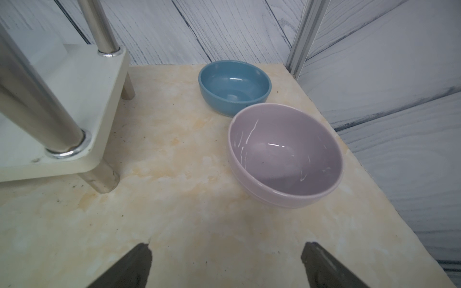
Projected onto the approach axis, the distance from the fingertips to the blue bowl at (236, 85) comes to 247 millimeters.
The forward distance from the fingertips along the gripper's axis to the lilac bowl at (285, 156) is 115 millimeters.
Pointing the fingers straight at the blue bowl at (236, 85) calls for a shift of 12 millimeters to the right and 58 millimeters up.
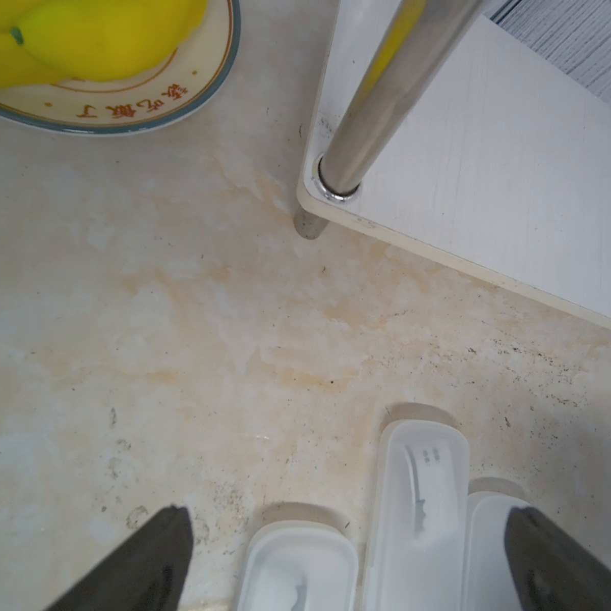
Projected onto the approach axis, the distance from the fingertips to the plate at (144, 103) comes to 192 millimeters.
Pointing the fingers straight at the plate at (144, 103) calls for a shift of 123 millimeters to the left and 107 millimeters up.
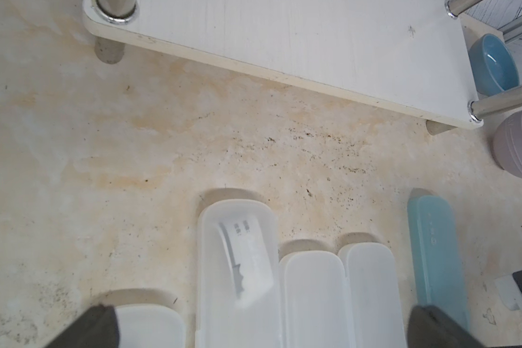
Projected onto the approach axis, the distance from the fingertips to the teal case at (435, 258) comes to 239 millimeters.
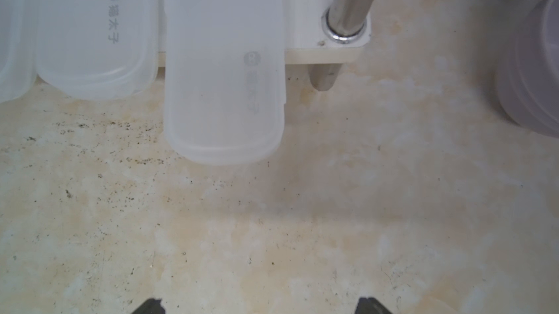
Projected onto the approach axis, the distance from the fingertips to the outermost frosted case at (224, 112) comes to 72 millimeters.
